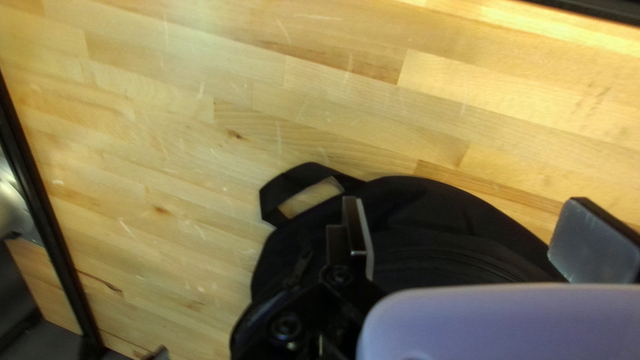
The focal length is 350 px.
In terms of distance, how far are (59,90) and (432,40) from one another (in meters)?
0.399

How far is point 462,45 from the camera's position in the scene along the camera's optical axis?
0.249 meters

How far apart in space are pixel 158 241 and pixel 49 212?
186 millimetres

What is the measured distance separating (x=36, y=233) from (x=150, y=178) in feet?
0.969

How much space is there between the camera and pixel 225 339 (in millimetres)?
566

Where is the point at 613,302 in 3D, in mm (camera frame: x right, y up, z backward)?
(64, -25, -76)

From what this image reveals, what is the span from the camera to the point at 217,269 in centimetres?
47.4

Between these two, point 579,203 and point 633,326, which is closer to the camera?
point 633,326

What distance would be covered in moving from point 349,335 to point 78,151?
462 mm

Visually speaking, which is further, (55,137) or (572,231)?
(55,137)

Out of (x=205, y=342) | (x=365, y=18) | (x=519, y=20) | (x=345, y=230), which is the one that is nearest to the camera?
(x=345, y=230)

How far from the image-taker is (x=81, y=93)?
1.266 ft

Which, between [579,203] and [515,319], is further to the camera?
[579,203]

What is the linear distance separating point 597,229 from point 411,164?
0.610ft

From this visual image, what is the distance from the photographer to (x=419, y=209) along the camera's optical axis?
0.941 feet

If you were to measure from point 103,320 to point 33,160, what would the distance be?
14.07 inches

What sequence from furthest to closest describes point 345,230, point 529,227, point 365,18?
point 529,227
point 365,18
point 345,230

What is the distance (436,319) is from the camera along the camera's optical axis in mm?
73

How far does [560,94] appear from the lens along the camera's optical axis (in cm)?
24.6

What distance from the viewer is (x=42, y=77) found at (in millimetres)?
392

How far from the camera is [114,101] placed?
37.7 cm

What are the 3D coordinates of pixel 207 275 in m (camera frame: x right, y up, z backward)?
(-0.154, -0.123, -0.490)

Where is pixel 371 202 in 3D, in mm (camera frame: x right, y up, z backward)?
(47, -13, -304)
